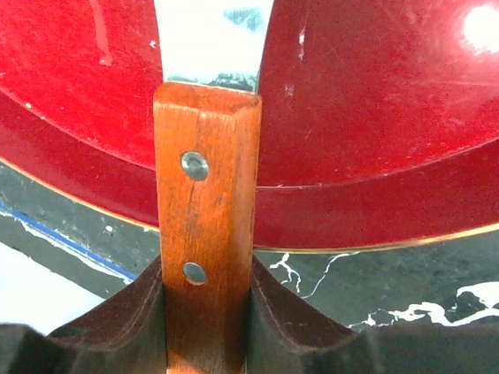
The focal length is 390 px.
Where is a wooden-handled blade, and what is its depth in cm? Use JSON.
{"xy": [207, 117], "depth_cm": 7.6}
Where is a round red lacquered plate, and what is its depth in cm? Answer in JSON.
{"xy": [423, 92], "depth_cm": 10.8}
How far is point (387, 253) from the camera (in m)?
0.160
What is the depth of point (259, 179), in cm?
14.7
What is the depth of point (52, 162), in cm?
15.9
